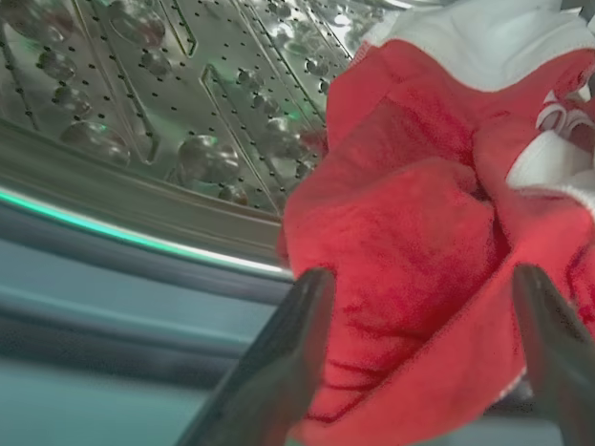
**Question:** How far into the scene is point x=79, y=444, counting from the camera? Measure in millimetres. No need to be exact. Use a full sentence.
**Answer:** Point x=79, y=444 is at a depth of 121mm.

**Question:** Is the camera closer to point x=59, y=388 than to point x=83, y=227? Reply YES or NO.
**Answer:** YES

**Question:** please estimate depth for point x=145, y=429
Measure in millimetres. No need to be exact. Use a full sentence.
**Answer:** The distance from the camera to point x=145, y=429 is 128mm.

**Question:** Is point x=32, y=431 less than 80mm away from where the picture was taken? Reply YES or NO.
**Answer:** NO

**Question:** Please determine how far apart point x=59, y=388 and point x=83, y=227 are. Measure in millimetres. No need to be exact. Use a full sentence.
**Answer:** Measured in 3D, the distance from point x=59, y=388 to point x=83, y=227 is 45mm.

